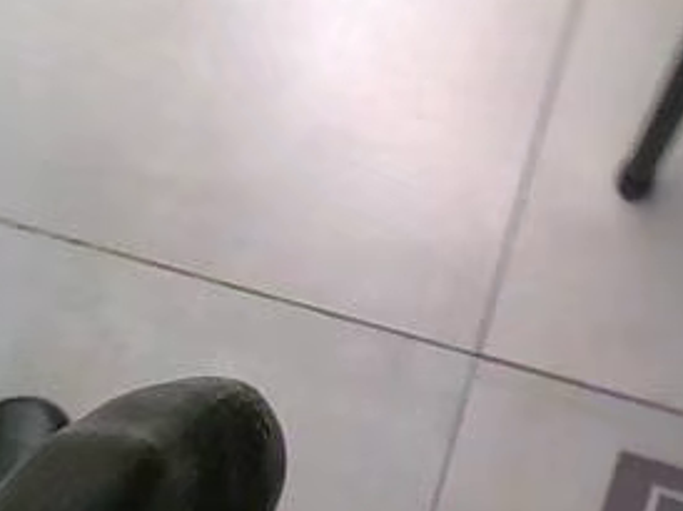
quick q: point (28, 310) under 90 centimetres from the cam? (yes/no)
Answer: yes
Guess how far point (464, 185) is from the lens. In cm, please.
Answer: 65.6 centimetres
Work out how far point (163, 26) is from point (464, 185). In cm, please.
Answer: 22.0 centimetres
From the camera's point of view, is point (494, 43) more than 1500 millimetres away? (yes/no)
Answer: no
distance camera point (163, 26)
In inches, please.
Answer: 27.2 inches
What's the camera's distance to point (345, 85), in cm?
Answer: 67.2 centimetres
